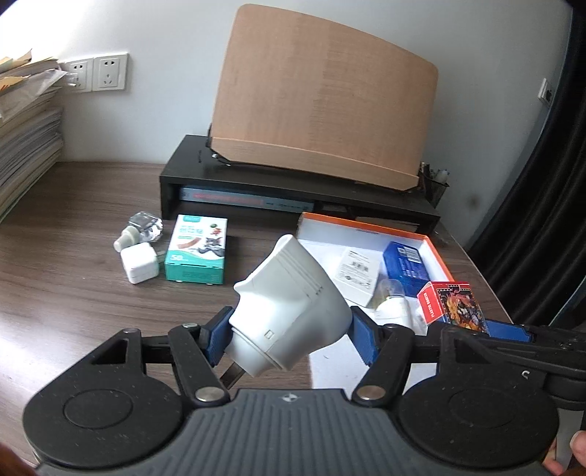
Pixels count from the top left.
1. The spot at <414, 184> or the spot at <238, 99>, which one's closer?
That's the spot at <238, 99>.
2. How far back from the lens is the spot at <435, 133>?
58.5 centimeters or so.
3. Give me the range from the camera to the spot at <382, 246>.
Depth: 45.0 centimeters.
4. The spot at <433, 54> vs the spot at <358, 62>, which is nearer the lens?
The spot at <358, 62> sits closer.
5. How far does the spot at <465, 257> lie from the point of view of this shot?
Somewhere near 53.0 centimeters.
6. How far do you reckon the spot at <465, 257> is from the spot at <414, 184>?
Looks like 21.8 centimeters.
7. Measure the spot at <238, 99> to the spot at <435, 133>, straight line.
Just about 50.1 centimeters.
